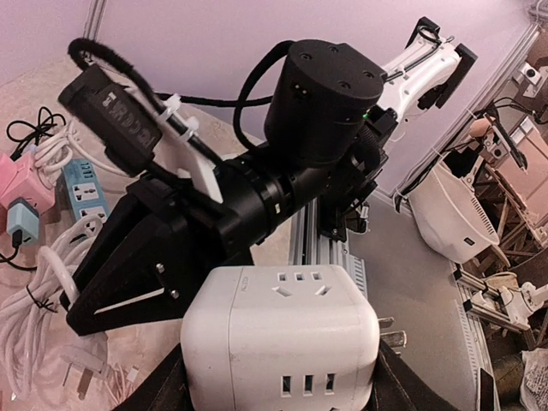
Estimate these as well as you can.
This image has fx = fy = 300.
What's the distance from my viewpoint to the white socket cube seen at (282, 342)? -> 2.9 inches.
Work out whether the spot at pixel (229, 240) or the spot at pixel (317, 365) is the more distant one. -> The spot at pixel (229, 240).
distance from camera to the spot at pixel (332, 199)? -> 26.0 inches.
